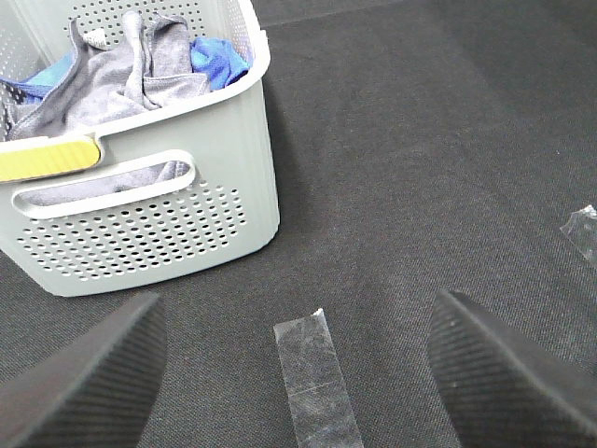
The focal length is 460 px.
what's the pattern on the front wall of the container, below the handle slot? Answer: Rows of small round holes.
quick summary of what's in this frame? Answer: A pale plastic basket of grey and blue cloths sits on a black fabric-like surface with strips of clear tape, and blurry dark gripper fingers show at the bottom.
The pale grey perforated laundry basket located at x=187, y=225 or the point located at x=420, y=140: which one is nearer the camera? Answer: the pale grey perforated laundry basket
